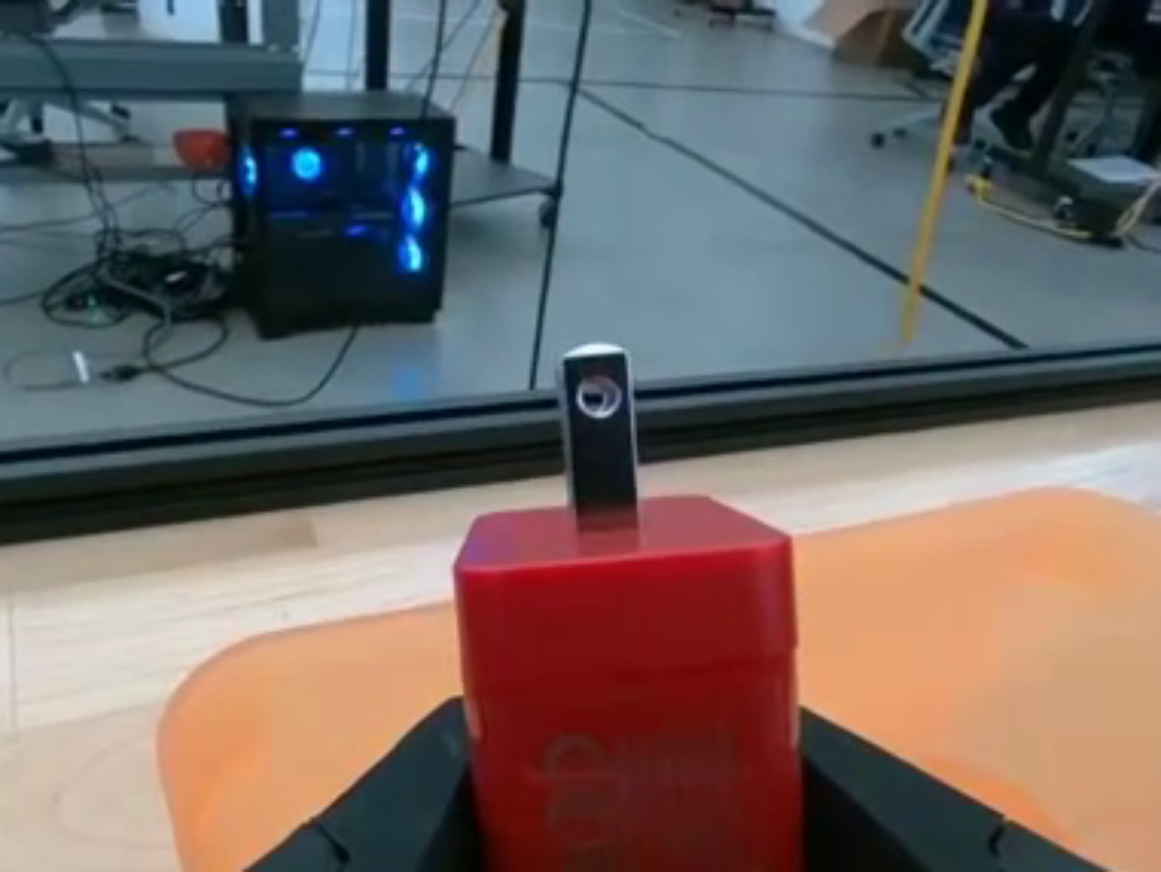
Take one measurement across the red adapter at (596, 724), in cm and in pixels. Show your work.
True span ≈ 2.7 cm
Edge pixels: (470, 729), (796, 717)
Span in the image = √((796 − 470)² + (729 − 717)²) = 326 px
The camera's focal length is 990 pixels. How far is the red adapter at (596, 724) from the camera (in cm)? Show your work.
Distance = focal length × true span / span in the image = 990 × 2.7 / 326 = 8.2 cm
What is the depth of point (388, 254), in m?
2.404
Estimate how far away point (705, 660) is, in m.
0.079
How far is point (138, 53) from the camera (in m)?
2.233
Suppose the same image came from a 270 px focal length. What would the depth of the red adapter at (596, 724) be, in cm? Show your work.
Distance = focal length × true span / span in the image = 270 × 2.7 / 326 = 2.2 cm
